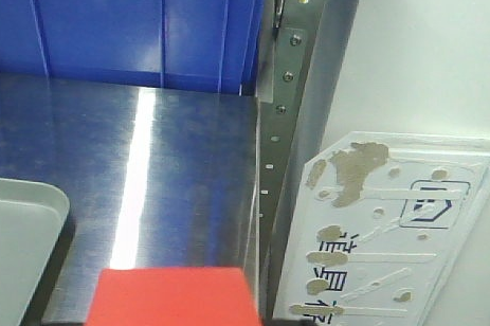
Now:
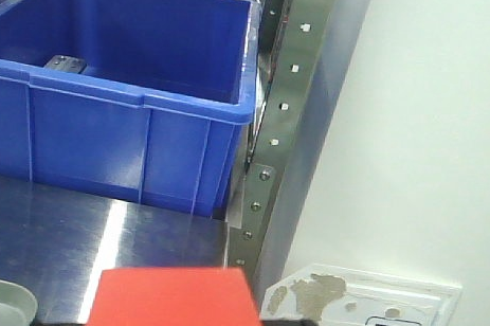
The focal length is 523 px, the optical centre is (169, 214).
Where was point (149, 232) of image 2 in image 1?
[176, 117]
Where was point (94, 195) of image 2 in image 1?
[114, 84]
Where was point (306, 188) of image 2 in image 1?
[342, 50]
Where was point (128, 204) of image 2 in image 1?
[151, 90]
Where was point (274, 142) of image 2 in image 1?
[304, 0]
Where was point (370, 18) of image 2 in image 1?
out of view
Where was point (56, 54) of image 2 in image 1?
out of view
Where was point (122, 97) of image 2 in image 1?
out of view
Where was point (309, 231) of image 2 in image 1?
[347, 97]
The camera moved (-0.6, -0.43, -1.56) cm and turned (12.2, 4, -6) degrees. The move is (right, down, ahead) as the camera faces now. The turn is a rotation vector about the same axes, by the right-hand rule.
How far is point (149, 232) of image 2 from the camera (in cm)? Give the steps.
In image 1: (176, 117)
Lens distortion: small
Without the rotation = (176, 117) rotated by (-12.2, -4, 6) degrees = (144, 229)
Disparity in x = 144 - 149 = -5 px, too small to triangulate
Estimated depth ~ 56.2 cm
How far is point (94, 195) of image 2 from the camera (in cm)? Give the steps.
In image 1: (114, 84)
Lens distortion: small
Without the rotation = (114, 84) rotated by (-12.2, -4, 6) degrees = (87, 190)
Disparity in x = 87 - 94 = -7 px, too small to triangulate
Estimated depth ~ 63.3 cm
